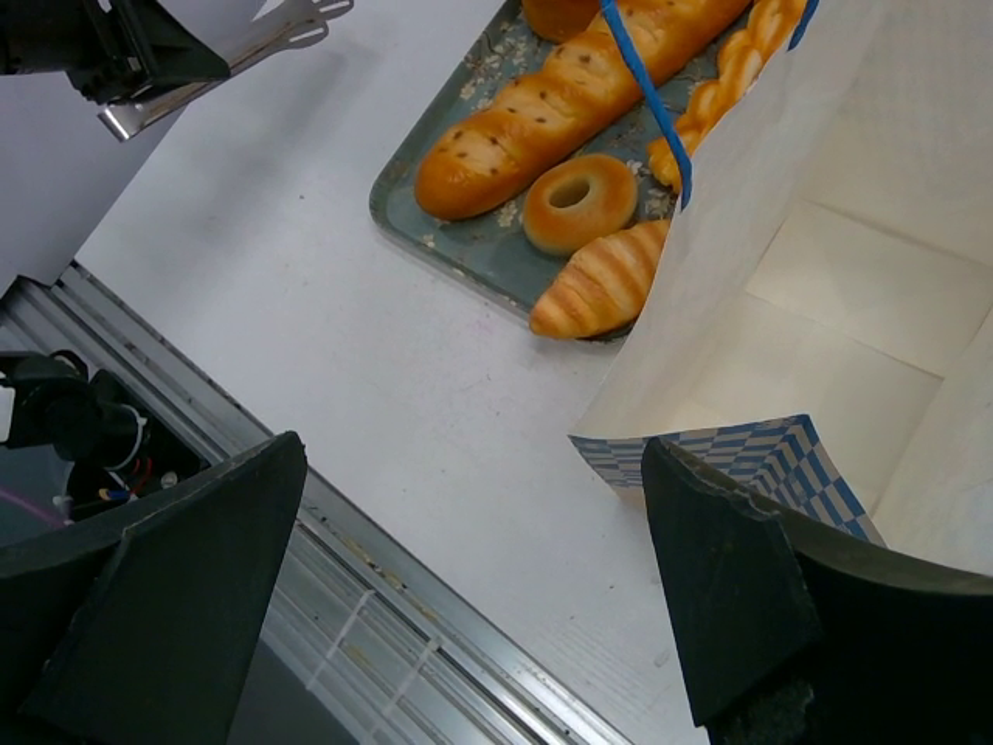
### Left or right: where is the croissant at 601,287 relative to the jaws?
right

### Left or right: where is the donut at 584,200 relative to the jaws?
right

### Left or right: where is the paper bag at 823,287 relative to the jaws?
right

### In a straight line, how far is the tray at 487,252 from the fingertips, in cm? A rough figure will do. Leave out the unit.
42

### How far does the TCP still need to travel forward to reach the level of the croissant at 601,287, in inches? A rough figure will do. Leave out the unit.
10

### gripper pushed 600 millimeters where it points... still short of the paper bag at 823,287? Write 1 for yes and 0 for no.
0

